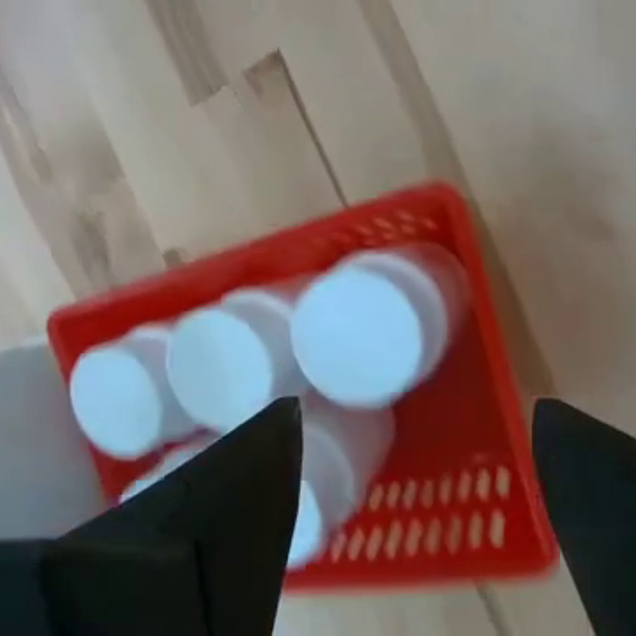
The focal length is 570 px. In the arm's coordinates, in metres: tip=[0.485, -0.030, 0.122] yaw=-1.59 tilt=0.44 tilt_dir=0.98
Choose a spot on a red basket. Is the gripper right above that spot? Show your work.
Red basket: pixel (451, 523)
Spot straight below the gripper: (503, 343)
Gap right in the image ~ -0.011 m
Gap up in the image ~ -0.056 m
Image right, in the arm's axes = (cos(yaw), sin(yaw)) = (cos(-1.59), sin(-1.59)) = (-0.019, -1.000)
Image up, in the arm's axes = (-sin(yaw), cos(yaw)) = (1.000, -0.019)
Move = gap right * image right + gap up * image up = -0.011 * (-0.019, -1.000) + (-0.056) * (1.000, -0.019) = (-0.056, 0.012) m
Target = tip + move = (0.485, -0.030) + (-0.056, 0.012) = (0.429, -0.018) m
Distance to move = sqrt((-0.056)**2 + 0.012**2) = 0.057 m
Lined up (within 0.02 m)? 0.057 >= 0.02, so no
